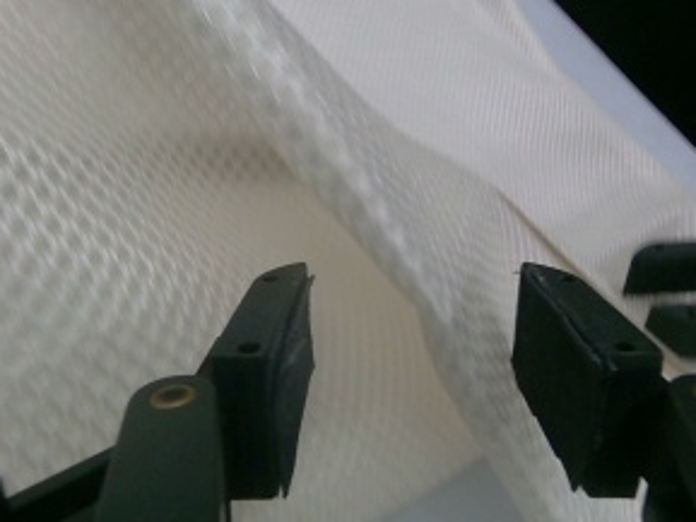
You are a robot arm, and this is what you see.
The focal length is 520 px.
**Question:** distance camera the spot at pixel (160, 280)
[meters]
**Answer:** ~0.132 meters

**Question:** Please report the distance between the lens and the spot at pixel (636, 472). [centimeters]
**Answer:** ~7.1 centimeters

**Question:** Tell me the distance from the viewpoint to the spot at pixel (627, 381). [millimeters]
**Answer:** ~67 millimeters

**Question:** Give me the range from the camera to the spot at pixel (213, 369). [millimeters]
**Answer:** ~72 millimeters

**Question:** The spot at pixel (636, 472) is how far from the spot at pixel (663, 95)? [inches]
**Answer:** ~18.3 inches

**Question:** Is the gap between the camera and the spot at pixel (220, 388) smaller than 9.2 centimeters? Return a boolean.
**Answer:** true

